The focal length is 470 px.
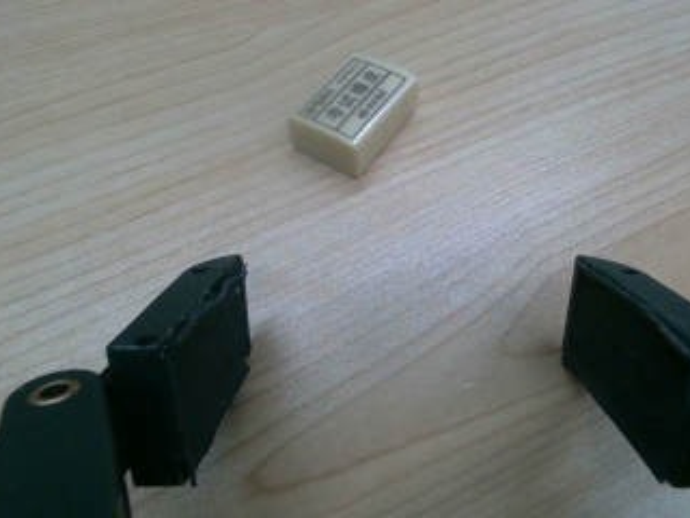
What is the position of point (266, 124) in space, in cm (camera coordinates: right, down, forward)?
(-2.3, -4.0, 14.0)

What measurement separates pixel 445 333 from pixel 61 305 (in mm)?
91

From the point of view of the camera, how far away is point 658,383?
0.067m

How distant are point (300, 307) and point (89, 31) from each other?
131 mm

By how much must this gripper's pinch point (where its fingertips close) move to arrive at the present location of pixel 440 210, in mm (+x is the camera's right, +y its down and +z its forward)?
(11, -20, 10)

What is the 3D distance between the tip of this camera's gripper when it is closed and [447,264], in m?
0.013

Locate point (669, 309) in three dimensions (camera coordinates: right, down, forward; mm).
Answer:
(49, 8, 69)

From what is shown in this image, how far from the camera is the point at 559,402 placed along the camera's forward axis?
98 mm

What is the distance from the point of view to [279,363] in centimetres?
10.5

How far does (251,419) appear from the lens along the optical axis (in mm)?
99

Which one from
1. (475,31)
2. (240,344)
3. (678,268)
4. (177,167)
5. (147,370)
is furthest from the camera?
(475,31)

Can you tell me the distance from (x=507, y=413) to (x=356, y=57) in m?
0.102

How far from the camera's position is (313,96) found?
0.127 meters

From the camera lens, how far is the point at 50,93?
0.489 ft

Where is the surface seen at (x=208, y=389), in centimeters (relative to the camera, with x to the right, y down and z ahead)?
(-2.2, 2.1, 7.5)

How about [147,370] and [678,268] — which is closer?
[147,370]

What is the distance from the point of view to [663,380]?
2.61 inches

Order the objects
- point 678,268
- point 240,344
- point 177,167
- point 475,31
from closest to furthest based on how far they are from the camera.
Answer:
point 240,344 < point 678,268 < point 177,167 < point 475,31

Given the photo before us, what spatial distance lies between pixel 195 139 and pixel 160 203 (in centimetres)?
2.4

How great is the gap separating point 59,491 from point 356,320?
2.72 inches

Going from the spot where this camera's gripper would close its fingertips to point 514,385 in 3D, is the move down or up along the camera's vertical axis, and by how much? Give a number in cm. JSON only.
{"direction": "down", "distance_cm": 2.0}

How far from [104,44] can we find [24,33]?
29 millimetres

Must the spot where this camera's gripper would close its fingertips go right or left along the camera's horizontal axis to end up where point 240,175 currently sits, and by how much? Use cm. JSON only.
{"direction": "left", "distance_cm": 4.3}

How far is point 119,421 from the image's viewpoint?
6.4 cm

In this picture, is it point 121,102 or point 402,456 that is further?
point 121,102

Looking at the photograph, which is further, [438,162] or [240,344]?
[438,162]

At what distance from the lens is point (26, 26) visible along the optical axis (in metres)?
0.166
